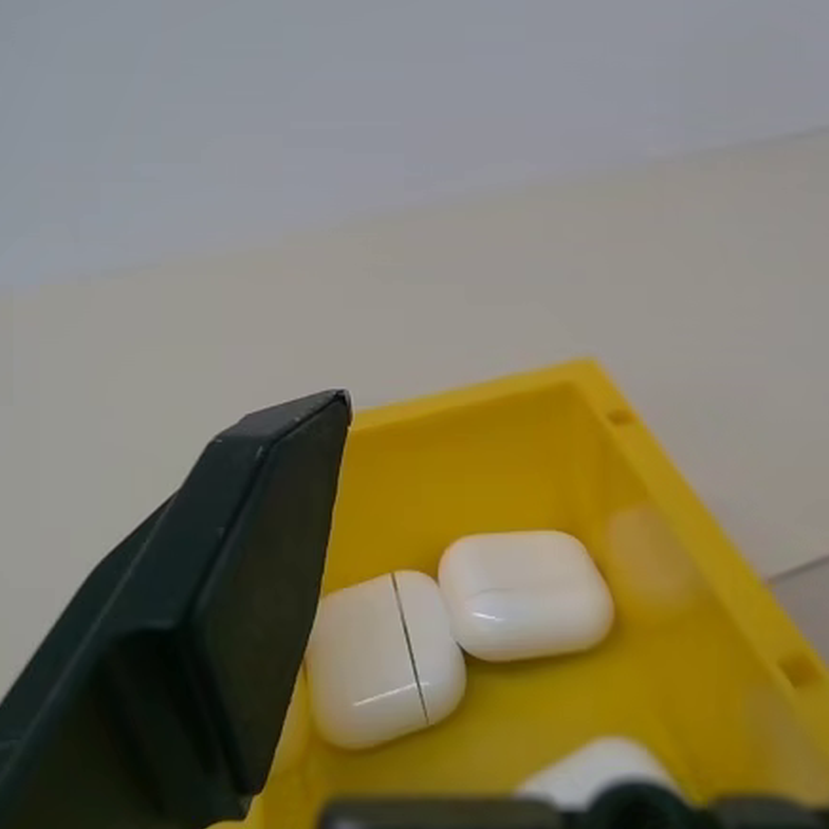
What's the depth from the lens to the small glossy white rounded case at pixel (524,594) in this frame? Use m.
0.211
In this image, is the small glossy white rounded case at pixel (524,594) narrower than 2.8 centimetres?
no
